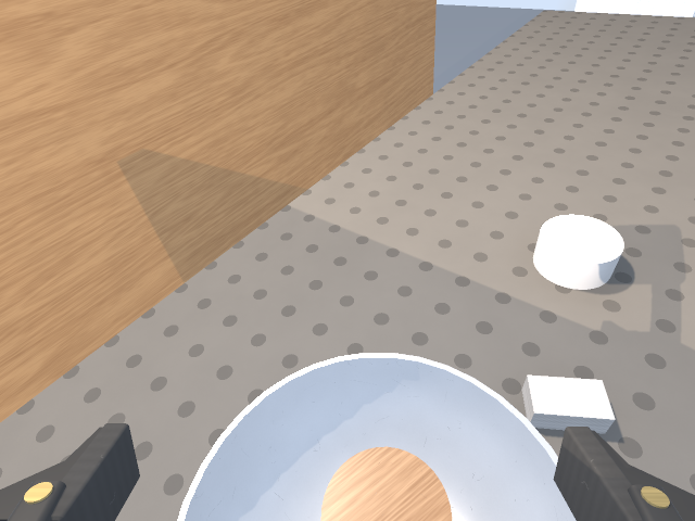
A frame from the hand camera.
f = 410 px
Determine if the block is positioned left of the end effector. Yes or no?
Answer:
No.
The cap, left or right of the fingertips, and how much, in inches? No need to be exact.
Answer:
7 inches to the right.
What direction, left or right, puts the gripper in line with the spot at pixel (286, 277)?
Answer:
Left.
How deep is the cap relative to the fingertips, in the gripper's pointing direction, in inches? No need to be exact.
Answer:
8 inches.
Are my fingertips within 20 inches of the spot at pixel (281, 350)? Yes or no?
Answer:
Yes.
